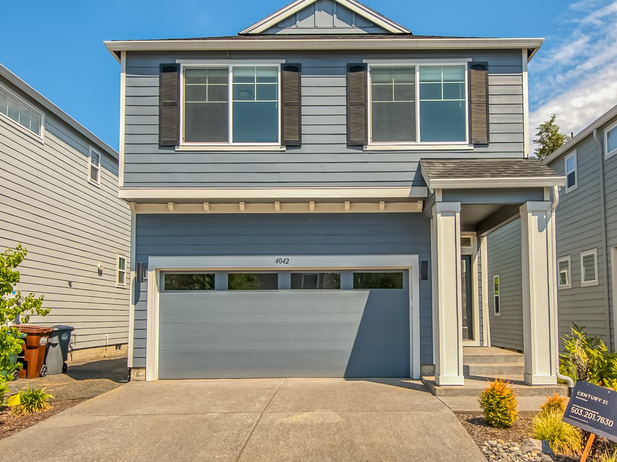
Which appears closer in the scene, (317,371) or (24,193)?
(317,371)

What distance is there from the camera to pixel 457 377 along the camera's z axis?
10.5 meters

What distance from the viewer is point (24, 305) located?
31.0 feet

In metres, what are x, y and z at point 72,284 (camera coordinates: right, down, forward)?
(-6.09, 1.37, 19.15)

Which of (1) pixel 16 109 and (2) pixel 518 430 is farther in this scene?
(1) pixel 16 109

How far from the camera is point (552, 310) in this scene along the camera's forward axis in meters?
10.6

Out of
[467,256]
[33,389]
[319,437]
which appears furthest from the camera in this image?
[467,256]

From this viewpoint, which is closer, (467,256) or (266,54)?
(266,54)

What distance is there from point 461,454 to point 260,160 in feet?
20.9

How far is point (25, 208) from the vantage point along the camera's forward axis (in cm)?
1656

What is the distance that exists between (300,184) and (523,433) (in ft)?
18.6

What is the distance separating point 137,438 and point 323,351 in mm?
4565

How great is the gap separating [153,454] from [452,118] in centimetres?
749

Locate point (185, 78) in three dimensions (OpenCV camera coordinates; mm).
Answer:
(-2147, -2671, 12640)

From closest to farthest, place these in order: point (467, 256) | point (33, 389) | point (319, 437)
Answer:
point (319, 437) < point (33, 389) < point (467, 256)

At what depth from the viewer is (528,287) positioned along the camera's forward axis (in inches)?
421

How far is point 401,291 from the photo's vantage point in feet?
40.6

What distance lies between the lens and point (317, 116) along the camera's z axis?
12.4 meters

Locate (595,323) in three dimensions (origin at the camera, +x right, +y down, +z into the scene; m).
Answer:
(6.61, 2.13, 16.18)

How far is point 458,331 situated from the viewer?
34.9 feet

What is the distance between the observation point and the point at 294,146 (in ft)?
40.5

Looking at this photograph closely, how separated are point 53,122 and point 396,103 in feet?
32.5

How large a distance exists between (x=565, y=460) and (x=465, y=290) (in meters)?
8.57
